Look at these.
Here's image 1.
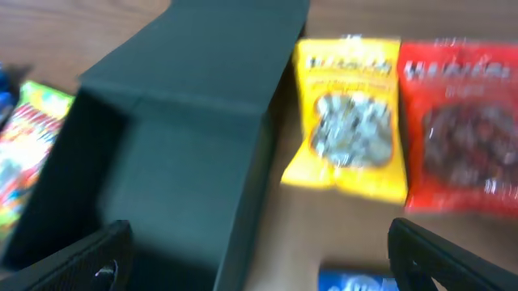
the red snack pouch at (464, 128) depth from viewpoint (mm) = 228
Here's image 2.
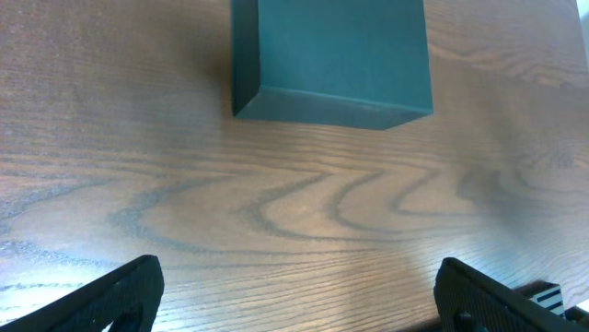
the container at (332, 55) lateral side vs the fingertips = right
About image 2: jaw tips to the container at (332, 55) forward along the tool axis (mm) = 214
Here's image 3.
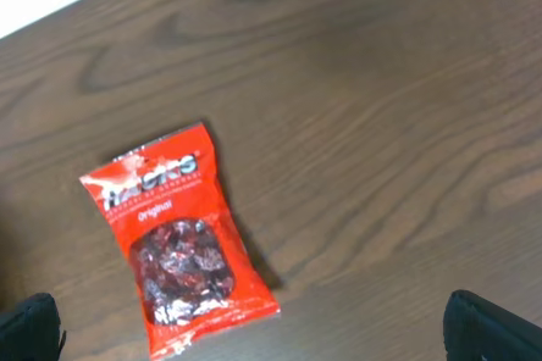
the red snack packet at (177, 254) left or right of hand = left
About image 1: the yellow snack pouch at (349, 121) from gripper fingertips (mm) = 188
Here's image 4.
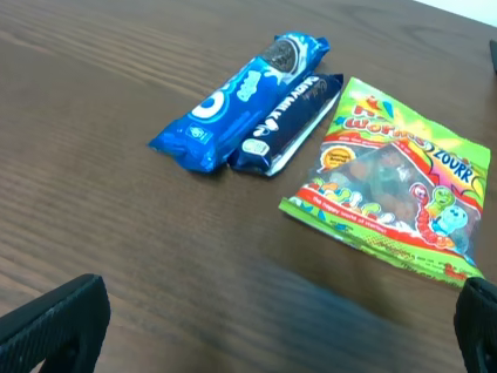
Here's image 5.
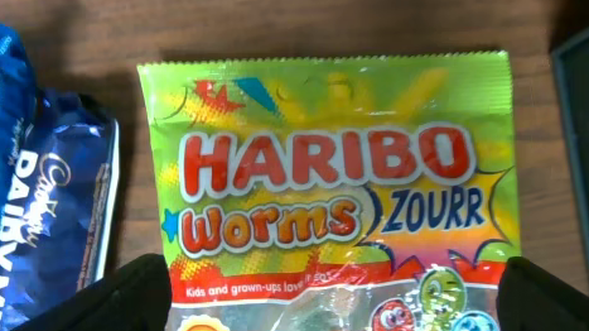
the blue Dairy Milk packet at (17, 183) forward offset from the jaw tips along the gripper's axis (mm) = 47
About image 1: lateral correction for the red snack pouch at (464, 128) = right
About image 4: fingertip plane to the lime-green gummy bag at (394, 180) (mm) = 171
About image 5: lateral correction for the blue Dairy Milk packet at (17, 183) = left
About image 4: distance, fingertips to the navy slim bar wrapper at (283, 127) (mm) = 199
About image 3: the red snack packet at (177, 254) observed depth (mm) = 312
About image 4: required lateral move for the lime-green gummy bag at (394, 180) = right
